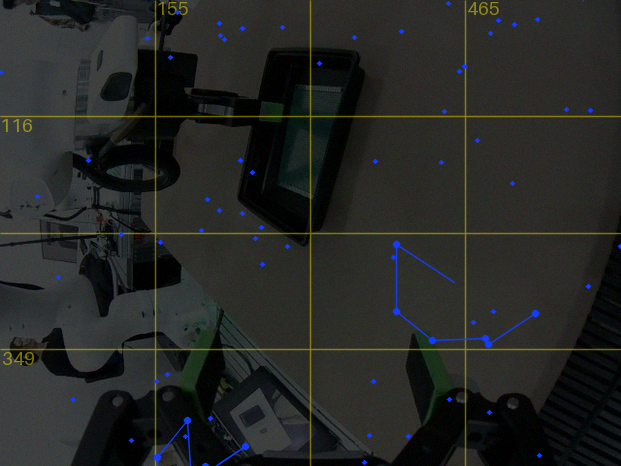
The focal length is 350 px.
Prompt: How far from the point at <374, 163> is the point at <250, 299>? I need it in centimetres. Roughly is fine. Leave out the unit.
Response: 27

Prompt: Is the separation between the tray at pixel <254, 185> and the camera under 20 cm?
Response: nope

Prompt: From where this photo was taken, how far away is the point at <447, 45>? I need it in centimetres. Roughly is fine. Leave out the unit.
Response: 23

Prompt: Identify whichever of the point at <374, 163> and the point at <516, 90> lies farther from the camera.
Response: point at <374, 163>

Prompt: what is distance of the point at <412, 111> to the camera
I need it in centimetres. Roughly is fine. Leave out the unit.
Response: 27

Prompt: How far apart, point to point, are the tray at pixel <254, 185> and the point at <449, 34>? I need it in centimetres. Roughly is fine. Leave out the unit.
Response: 26

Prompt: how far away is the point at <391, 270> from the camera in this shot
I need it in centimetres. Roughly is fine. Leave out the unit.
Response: 30

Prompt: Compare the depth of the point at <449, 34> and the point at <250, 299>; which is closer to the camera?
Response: point at <449, 34>

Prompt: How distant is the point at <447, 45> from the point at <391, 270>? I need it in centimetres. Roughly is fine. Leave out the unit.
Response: 20

